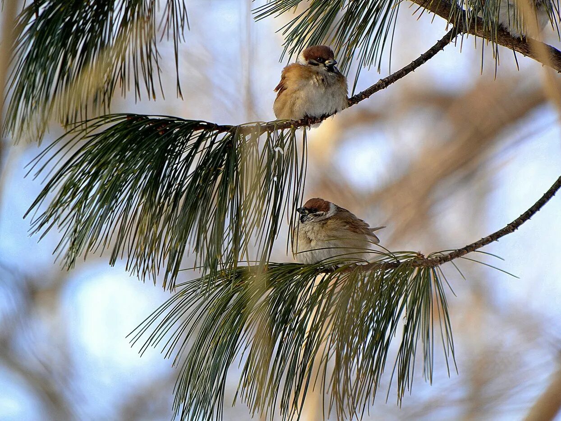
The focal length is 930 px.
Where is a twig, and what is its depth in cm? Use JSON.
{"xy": [352, 99], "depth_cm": 113.6}
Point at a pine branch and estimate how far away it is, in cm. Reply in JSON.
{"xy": [175, 187], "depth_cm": 102.7}
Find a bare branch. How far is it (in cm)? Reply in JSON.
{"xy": [519, 220], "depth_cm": 111.3}
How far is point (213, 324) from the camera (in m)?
1.103
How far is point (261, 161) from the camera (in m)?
1.050
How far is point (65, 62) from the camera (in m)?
1.034
